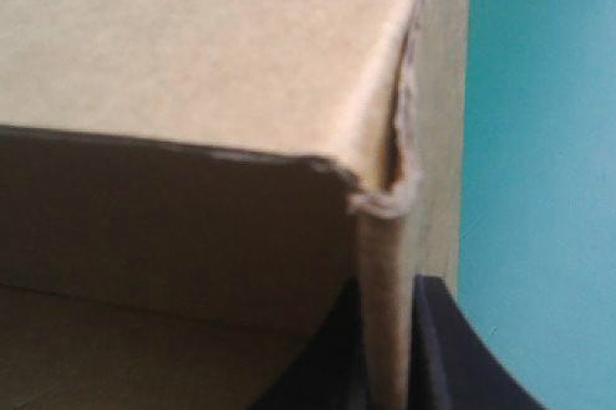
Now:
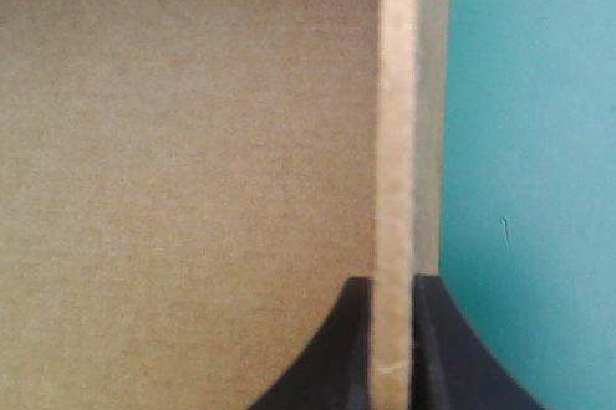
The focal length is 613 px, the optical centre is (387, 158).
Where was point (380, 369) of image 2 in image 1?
moved
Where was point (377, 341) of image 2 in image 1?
moved
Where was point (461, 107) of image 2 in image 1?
[592, 39]
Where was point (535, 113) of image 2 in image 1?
out of view
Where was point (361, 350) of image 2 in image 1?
on the gripper
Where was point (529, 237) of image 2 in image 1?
out of view
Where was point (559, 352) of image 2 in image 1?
out of view
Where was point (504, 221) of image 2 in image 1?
out of view
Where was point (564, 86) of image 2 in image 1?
out of view
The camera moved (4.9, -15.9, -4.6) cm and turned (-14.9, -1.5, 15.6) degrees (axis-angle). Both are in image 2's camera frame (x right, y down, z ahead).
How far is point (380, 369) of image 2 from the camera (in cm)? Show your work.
In image 1: it moved, so can't triangulate
Estimated depth: about 8.7 cm
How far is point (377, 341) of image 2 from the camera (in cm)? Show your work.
In image 1: it moved, so can't triangulate
Estimated depth: about 8.8 cm
